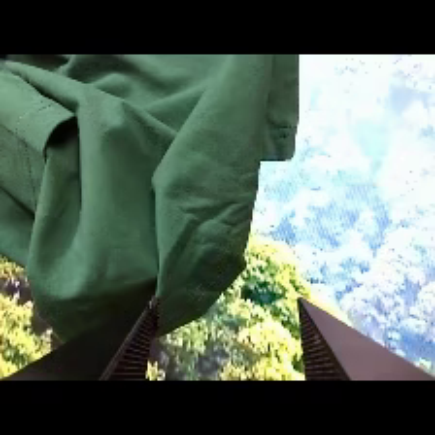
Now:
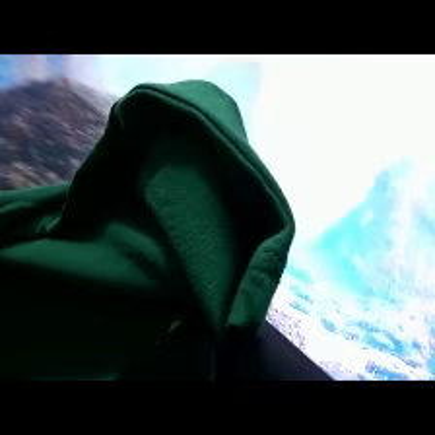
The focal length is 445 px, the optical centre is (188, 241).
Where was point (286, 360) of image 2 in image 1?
on the gripper
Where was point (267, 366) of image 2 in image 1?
on the gripper
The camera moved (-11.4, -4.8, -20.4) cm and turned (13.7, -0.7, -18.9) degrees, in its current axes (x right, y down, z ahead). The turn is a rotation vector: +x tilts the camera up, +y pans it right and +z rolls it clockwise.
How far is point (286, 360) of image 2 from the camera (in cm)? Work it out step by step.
In image 1: it moves with the camera, so can't triangulate
Estimated depth ≈ 11.5 cm
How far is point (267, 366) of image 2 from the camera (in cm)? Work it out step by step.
In image 1: it moves with the camera, so can't triangulate
Estimated depth ≈ 11.0 cm
